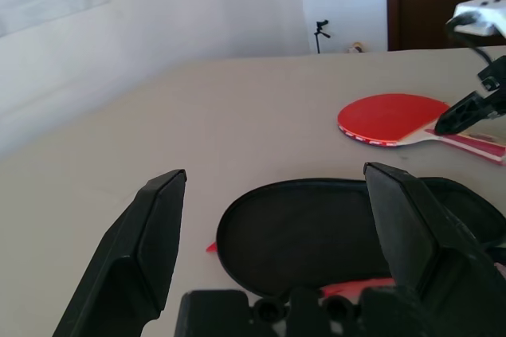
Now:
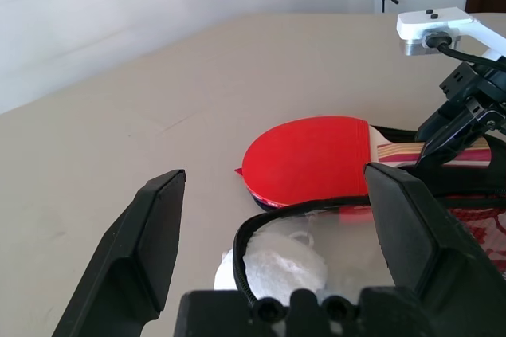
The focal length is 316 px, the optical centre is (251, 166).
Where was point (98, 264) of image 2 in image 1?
on the gripper
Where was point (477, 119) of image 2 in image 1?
moved
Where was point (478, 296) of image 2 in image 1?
on the gripper
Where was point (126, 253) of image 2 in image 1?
on the gripper
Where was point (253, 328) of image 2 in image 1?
on the gripper
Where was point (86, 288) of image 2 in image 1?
on the gripper
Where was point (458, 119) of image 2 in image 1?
moved
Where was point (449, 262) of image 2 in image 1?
on the gripper
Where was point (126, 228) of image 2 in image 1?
on the gripper
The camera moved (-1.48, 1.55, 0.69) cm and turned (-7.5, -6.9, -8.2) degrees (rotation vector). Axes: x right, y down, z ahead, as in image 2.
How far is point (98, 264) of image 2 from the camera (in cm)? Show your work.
In image 1: it moves with the camera, so can't triangulate
Estimated depth ≈ 7.5 cm
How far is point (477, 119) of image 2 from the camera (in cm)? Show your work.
In image 1: it moved, so can't triangulate
Estimated depth ≈ 25.3 cm
